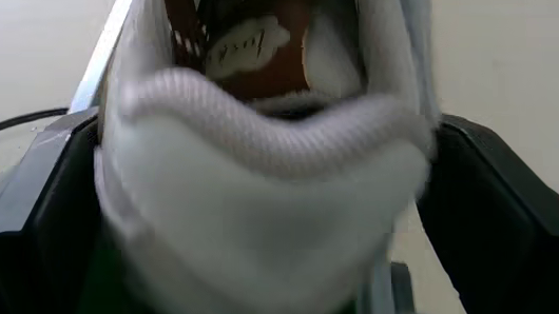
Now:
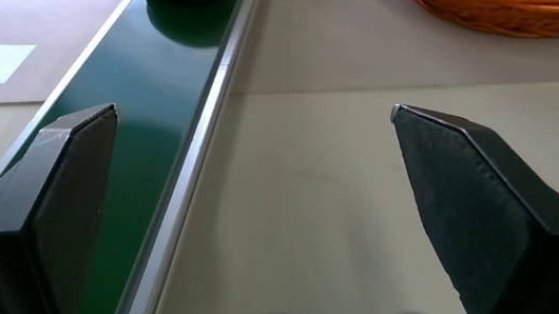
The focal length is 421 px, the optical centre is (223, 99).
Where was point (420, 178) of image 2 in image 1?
on the gripper
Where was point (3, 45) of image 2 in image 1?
out of view
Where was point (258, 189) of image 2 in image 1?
hidden
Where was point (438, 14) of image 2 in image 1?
out of view
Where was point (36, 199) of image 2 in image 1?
on the gripper
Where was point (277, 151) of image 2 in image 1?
hidden
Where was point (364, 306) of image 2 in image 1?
hidden
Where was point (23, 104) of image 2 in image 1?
out of view
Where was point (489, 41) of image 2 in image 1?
out of view
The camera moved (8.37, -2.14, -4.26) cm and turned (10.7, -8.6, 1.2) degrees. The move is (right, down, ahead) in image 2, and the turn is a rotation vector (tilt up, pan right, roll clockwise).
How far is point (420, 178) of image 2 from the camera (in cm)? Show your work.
Same point in image 1: it moves with the camera, so can't triangulate
Estimated depth ≈ 9.2 cm
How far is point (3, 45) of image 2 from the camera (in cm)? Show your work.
Same point in image 1: out of view, so can't triangulate
Estimated depth ≈ 38.4 cm
